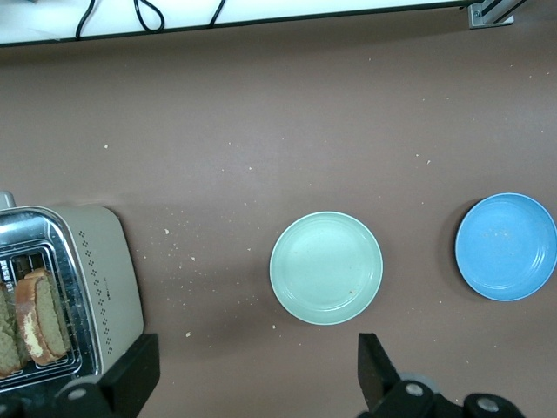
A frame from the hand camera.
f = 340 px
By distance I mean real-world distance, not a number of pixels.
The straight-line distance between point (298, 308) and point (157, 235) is twenty-eight centimetres.
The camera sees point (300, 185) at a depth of sixty centimetres.
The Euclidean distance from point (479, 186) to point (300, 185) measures thirty-three centimetres.
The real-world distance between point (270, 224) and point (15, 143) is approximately forty-five centimetres.
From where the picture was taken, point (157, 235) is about fifty-eight centimetres away.
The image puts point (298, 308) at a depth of fifty-nine centimetres.
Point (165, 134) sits fifty-eight centimetres from the camera.
